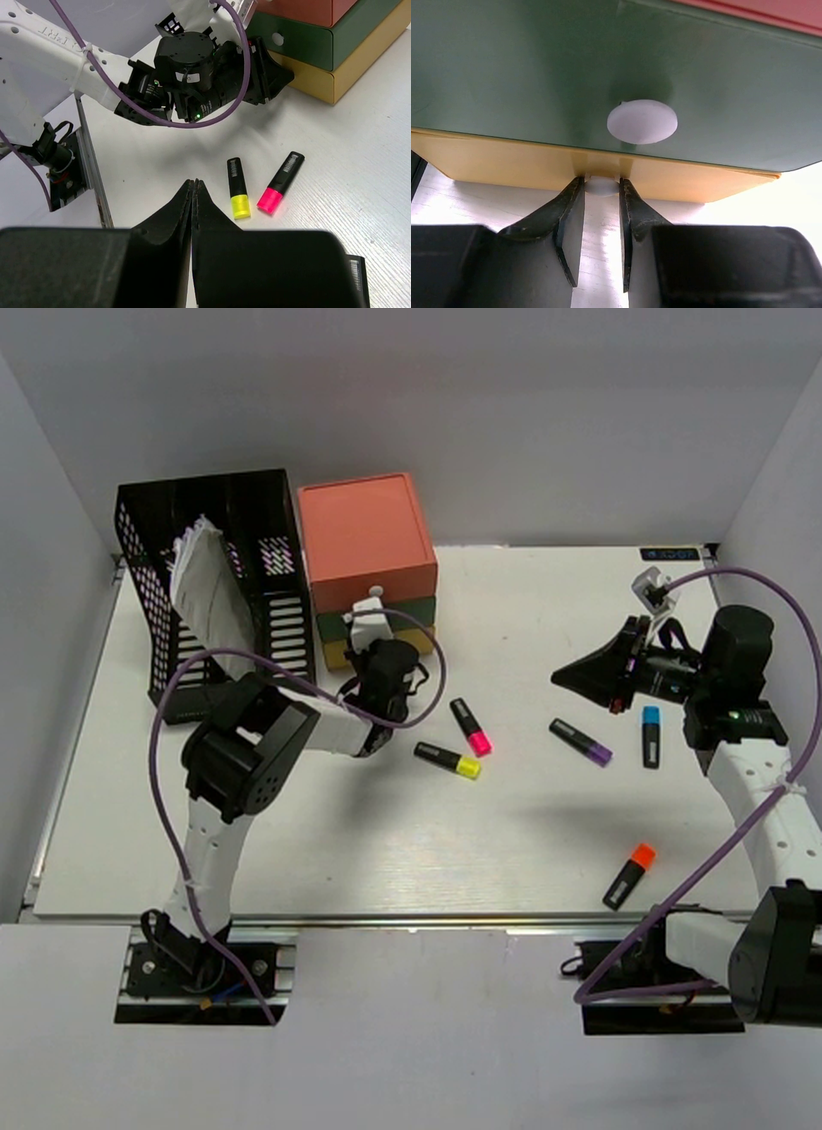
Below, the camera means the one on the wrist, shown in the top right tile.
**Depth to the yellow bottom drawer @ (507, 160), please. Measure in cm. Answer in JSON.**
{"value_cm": 12.6}

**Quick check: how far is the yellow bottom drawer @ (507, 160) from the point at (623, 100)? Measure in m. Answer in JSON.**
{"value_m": 0.076}

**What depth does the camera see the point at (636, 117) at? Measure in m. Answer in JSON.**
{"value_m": 0.076}

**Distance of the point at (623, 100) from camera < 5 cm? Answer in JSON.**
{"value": false}

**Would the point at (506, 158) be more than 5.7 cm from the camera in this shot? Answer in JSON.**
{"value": true}

